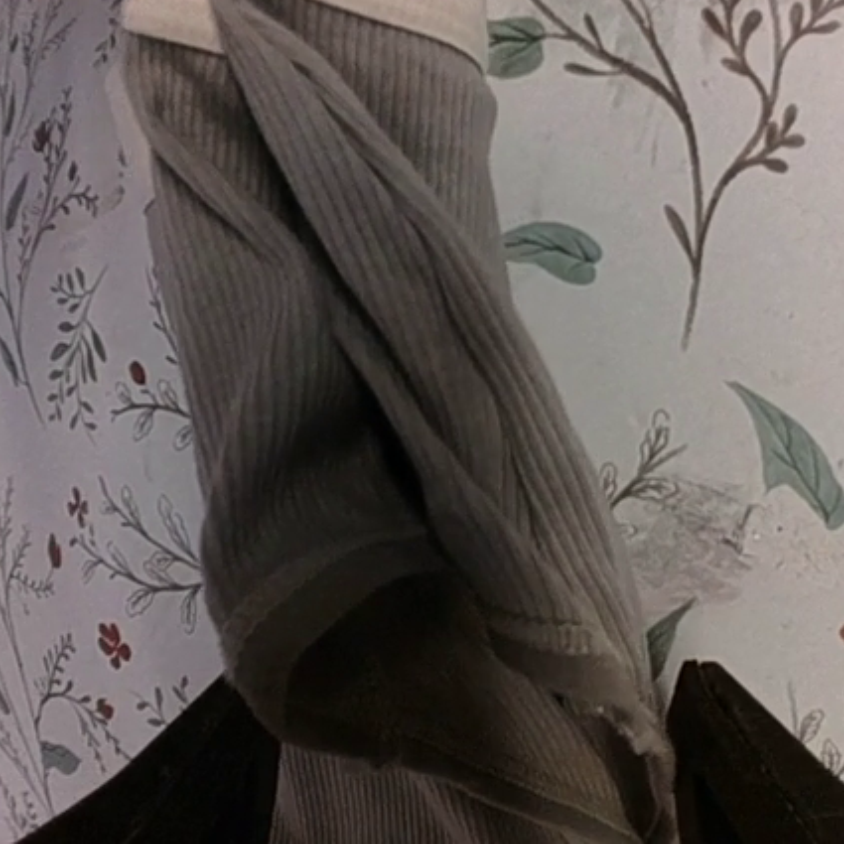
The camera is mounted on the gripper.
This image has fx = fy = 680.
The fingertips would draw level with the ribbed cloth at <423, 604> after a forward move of 1.1cm.
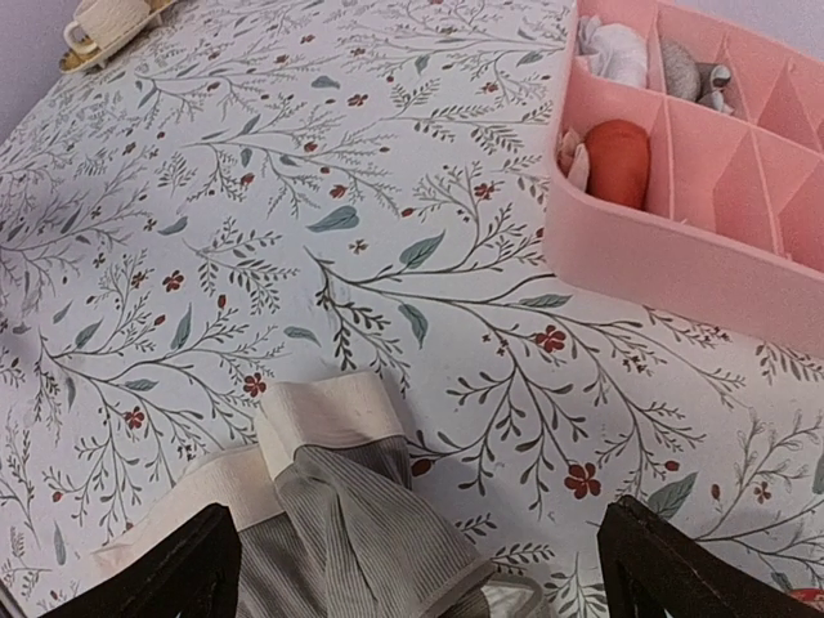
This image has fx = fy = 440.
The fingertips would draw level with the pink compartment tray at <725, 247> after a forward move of 8.1cm.
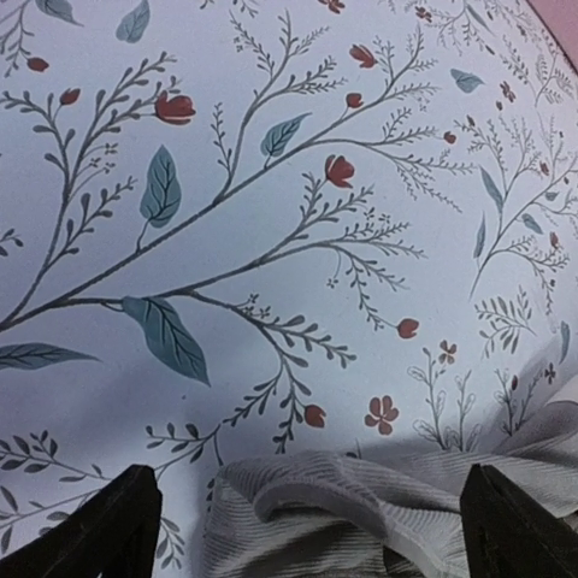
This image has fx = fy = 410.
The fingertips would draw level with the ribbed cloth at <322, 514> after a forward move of 1.6cm.
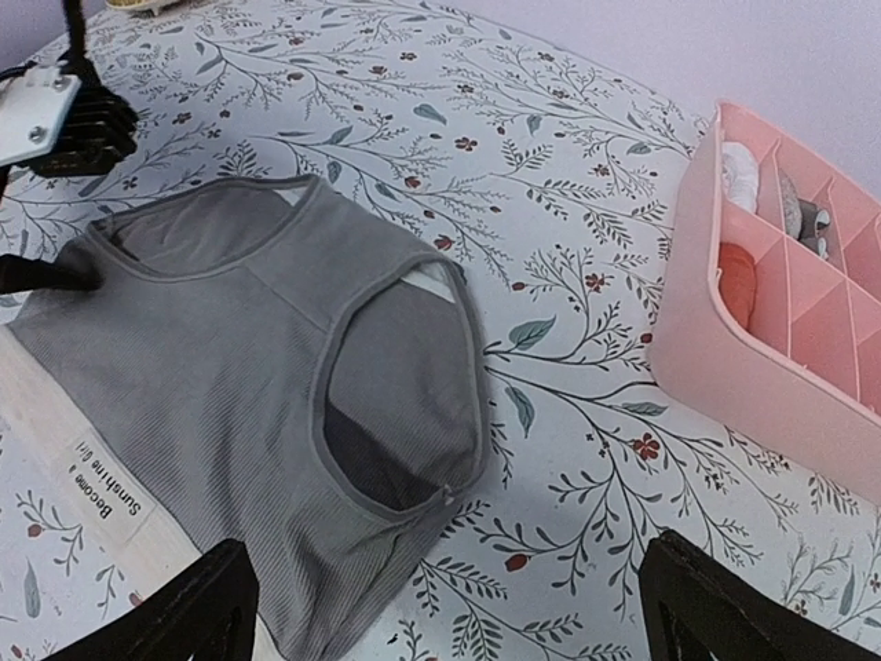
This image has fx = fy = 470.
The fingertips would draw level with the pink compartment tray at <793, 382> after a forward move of 8.4cm.
